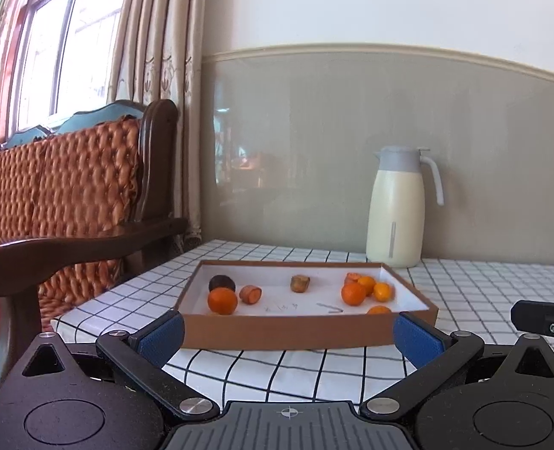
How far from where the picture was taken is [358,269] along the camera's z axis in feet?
1.848

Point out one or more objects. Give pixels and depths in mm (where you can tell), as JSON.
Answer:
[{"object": "shallow brown cardboard tray", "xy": [290, 332], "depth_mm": 352}, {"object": "dark round fruit", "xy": [222, 283]}, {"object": "wooden sofa", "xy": [47, 216], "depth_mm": 838}, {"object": "cream thermos jug", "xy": [397, 209], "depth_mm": 660}]

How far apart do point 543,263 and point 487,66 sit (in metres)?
0.584

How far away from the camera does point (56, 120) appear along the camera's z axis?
1093 mm

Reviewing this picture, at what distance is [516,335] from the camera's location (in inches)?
13.69

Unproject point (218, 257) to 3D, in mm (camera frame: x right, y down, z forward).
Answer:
(-137, 76, 734)

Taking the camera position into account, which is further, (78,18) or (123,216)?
(78,18)

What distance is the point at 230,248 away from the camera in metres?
0.820

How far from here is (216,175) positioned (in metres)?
0.923

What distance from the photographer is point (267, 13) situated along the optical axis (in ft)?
2.695

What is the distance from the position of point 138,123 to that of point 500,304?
0.940 metres

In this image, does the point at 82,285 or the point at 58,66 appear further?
the point at 58,66

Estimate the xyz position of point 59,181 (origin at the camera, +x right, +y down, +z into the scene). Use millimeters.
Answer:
(-699, -143, 845)

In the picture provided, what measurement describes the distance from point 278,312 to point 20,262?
0.405 metres

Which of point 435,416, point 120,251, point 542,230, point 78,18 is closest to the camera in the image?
point 435,416

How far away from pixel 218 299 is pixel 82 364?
14.11 inches

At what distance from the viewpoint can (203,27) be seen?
88.1 cm

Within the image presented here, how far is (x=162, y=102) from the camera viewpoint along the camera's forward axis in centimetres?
78.6
